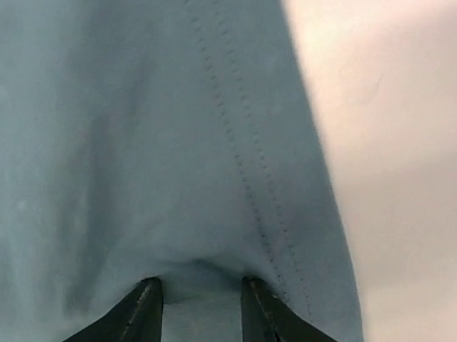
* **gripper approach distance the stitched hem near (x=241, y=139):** 0.03 m
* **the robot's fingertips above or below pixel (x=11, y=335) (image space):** above
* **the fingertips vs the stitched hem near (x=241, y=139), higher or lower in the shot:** lower
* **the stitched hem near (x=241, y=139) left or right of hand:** right
